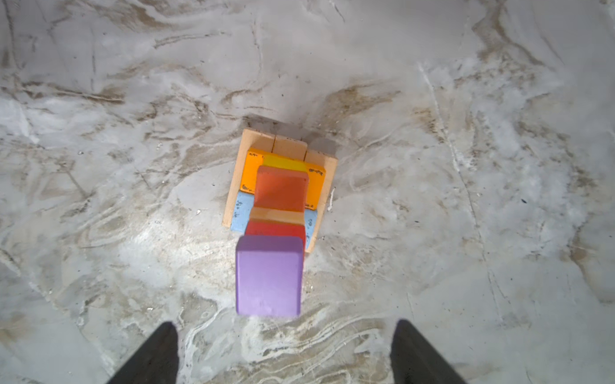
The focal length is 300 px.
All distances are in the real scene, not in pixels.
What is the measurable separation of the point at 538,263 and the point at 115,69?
0.377 m

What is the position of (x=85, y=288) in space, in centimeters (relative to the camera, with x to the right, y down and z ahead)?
(-19.8, 8.0, 26.0)

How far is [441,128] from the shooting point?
0.240m

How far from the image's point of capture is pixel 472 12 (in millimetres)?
218

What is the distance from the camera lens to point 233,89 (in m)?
0.222

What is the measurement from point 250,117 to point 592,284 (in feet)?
1.062

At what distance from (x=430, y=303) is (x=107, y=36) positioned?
334 millimetres

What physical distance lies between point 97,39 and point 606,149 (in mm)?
400

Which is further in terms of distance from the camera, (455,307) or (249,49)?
(455,307)

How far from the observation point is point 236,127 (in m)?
0.230

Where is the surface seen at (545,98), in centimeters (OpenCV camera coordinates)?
(18.0, -6.8, 23.9)

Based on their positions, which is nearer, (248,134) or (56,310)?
(248,134)

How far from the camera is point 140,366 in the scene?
75 mm

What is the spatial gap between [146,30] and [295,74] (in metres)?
0.114

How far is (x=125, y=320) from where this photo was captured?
0.271 metres

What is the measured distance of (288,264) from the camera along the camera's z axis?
132 millimetres

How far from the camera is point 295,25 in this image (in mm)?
212

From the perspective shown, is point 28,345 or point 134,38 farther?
point 28,345

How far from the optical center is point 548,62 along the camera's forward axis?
9.12 inches

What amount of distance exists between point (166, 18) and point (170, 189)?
12.2 centimetres

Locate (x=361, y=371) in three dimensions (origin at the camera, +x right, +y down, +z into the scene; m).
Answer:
(0.049, 0.157, 0.300)
